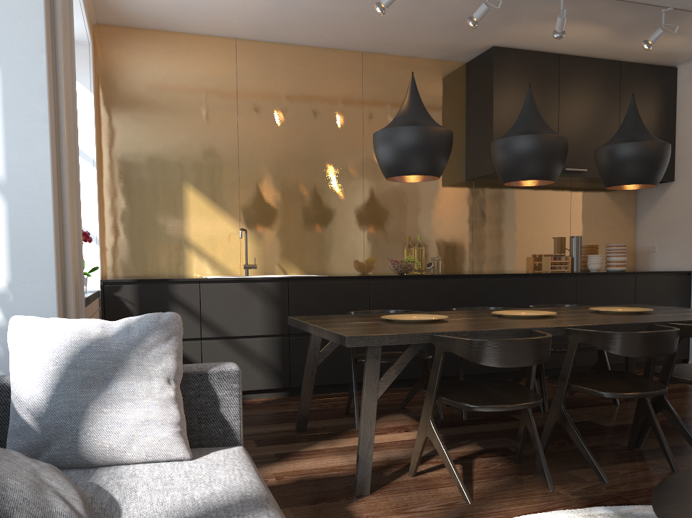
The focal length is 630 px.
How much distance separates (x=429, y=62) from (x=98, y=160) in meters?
2.92

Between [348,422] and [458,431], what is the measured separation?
2.24 ft

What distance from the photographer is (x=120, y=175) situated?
495cm

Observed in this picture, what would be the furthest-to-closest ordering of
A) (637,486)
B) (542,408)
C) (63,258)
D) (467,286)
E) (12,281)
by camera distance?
(467,286) > (542,408) > (637,486) > (63,258) > (12,281)

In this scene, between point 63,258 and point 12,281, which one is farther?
point 63,258

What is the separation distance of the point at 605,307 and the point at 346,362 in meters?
1.87

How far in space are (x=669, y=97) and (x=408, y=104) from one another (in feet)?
12.8

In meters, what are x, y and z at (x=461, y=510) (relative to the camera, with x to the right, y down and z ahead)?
(0.45, 0.99, 2.42)

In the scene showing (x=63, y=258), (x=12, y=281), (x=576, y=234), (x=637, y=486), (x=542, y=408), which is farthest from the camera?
(x=576, y=234)

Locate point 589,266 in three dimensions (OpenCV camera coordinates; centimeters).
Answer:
(234, 8, 607)

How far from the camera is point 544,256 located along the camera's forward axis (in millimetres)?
5997

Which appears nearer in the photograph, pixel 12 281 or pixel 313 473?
pixel 12 281

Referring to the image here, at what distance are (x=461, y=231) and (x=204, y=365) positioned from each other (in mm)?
4170

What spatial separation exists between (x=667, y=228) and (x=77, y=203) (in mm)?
5307

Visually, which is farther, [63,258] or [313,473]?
[313,473]

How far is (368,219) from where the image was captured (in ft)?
18.3

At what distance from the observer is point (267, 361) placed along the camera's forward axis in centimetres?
457

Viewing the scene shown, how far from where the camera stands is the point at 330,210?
5467 mm

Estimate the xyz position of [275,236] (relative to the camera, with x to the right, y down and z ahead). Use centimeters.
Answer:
(-58, -19, 532)

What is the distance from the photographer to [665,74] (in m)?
5.99

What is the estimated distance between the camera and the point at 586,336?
2820 mm

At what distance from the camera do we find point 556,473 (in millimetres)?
2851

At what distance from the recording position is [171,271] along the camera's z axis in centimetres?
505
